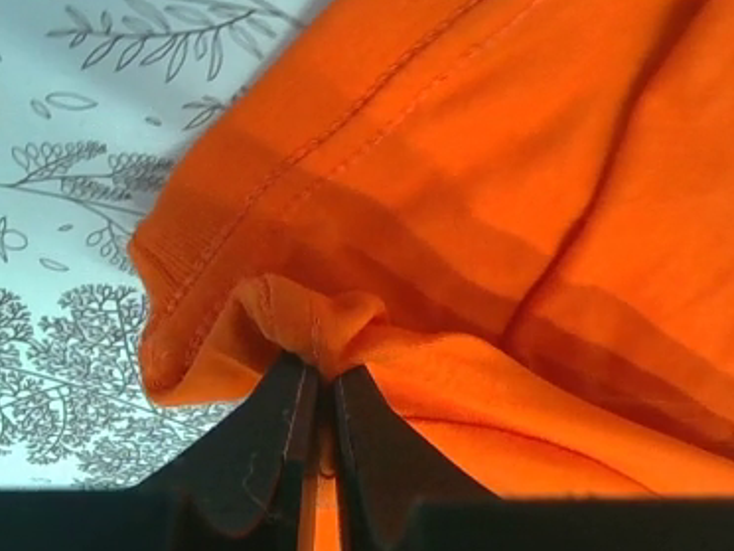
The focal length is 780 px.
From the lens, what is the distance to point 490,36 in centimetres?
14.8

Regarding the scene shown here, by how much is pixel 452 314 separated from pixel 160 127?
86mm

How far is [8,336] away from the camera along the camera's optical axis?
0.190 m

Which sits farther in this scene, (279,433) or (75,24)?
(75,24)

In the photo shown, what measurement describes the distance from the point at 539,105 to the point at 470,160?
0.018 metres

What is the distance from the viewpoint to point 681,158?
17.6 centimetres

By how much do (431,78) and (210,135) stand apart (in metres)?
0.046

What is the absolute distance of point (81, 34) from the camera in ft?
0.458

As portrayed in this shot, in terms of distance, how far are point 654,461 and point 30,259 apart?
0.178 meters

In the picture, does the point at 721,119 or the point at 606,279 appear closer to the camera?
the point at 721,119

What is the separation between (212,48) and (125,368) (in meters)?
0.096

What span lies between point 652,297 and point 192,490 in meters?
0.165

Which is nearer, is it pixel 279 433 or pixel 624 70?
pixel 279 433

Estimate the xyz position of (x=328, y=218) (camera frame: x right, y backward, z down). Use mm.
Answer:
(-9, -172, -13)

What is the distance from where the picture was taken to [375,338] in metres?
0.161

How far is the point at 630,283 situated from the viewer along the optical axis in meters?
0.205

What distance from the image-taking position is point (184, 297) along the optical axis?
6.68 inches

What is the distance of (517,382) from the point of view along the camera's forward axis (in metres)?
0.192

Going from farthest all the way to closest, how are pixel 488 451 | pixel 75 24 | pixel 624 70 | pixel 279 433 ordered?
pixel 488 451 → pixel 624 70 → pixel 75 24 → pixel 279 433

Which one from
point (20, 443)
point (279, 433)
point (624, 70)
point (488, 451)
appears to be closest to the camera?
point (279, 433)

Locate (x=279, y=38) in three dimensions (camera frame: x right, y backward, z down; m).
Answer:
(-0.017, -0.146, -0.045)

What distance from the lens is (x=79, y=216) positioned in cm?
16.7

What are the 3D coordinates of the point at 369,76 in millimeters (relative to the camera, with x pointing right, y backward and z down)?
(0, -150, -39)
